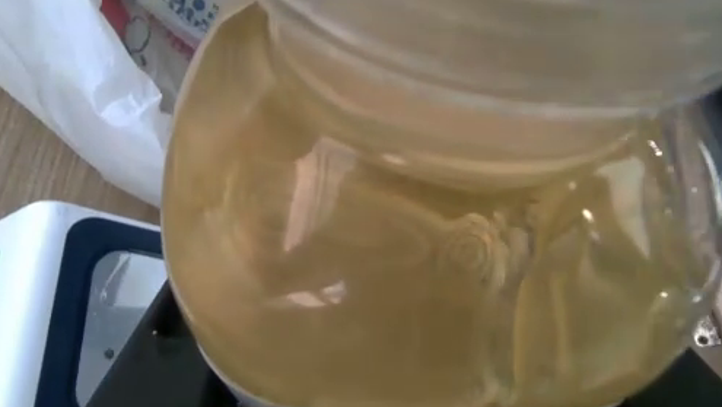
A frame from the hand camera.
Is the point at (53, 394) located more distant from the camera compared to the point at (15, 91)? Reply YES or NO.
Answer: NO
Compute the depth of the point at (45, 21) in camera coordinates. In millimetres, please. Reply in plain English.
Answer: Looks like 181 mm.
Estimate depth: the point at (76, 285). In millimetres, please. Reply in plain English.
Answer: The point at (76, 285) sits about 164 mm away.
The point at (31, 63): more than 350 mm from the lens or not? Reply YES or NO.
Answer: NO
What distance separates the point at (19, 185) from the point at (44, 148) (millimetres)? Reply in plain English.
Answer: ~25 mm
